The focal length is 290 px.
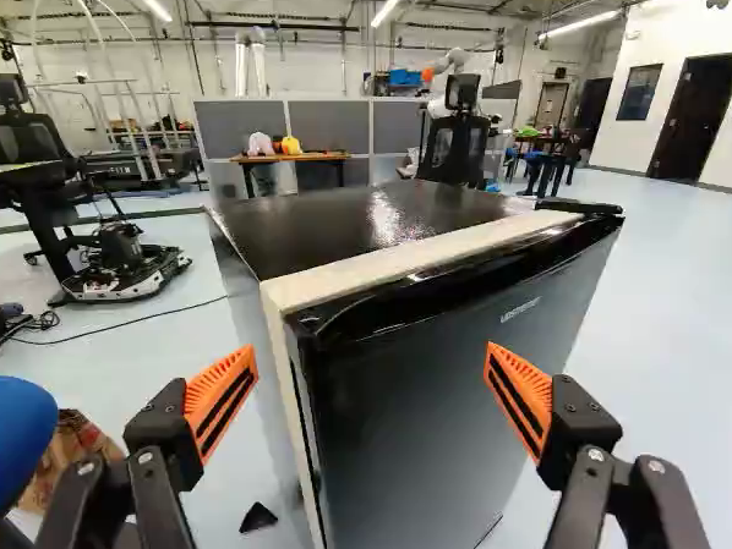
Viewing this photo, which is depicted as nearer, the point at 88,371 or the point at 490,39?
the point at 88,371

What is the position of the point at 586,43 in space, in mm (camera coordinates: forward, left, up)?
(7137, -5407, 5665)

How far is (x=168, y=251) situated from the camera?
218.7cm

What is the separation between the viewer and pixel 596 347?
1.33 meters

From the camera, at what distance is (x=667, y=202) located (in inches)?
156.03

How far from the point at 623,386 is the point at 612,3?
898.7 centimetres

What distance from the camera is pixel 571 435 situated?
107 mm

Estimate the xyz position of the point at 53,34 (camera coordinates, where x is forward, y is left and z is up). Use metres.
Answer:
(4.770, 5.230, 4.018)

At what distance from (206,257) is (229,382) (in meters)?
2.61

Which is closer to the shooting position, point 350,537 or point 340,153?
point 350,537

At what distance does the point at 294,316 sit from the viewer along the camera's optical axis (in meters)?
0.18

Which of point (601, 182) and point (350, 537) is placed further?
point (601, 182)

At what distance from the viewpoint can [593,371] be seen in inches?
46.86

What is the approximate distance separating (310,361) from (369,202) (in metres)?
0.32

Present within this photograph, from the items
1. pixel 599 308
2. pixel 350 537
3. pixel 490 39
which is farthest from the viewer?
pixel 490 39

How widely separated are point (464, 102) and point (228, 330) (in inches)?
69.74

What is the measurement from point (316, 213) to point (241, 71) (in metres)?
3.08

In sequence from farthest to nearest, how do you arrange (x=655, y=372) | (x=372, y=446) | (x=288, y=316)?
(x=655, y=372), (x=372, y=446), (x=288, y=316)

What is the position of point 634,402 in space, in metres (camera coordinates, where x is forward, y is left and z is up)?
(1.040, -1.000, -0.479)

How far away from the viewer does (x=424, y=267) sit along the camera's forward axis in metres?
0.24

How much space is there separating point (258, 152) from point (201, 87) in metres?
5.15

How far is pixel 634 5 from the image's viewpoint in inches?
225.05

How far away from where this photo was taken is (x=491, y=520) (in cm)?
63.1
